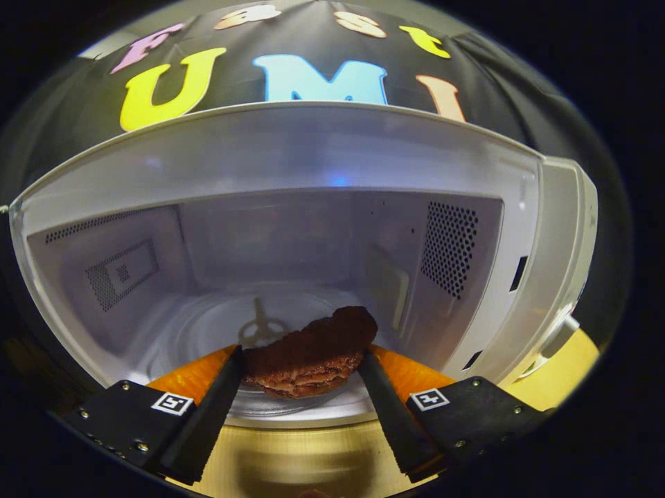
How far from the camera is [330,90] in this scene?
0.408 metres

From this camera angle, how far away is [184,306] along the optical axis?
0.778ft

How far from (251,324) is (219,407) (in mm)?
160

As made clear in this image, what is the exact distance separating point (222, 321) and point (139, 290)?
4.20 inches

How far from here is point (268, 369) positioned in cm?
11.2

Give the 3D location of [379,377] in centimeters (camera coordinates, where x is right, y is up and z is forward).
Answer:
(2.7, -7.4, 9.7)

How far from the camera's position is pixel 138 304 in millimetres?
170

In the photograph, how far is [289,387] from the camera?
4.19 inches

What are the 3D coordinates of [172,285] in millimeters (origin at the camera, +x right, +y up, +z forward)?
(-216, -56, 250)

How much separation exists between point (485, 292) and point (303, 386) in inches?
4.68

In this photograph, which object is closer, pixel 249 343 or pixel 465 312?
pixel 465 312

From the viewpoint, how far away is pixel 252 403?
0.124 m

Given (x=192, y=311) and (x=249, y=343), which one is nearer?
(x=249, y=343)

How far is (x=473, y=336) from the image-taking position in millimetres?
105

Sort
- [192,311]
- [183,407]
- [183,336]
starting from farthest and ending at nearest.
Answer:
[192,311] > [183,336] > [183,407]

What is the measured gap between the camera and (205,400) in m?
0.064

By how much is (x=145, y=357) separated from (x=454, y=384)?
247mm

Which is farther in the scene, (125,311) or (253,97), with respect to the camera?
(253,97)

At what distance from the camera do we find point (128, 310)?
15.0 cm

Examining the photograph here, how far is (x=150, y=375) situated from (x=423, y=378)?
216 millimetres

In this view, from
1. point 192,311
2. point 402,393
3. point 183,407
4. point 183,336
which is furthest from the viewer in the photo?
point 192,311

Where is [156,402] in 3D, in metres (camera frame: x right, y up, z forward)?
(-0.064, -0.068, 0.045)

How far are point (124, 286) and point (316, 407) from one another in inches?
8.67
